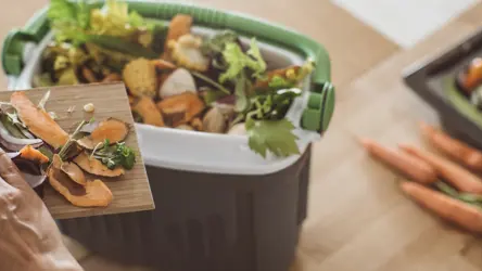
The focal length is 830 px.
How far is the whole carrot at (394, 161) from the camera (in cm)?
155.5
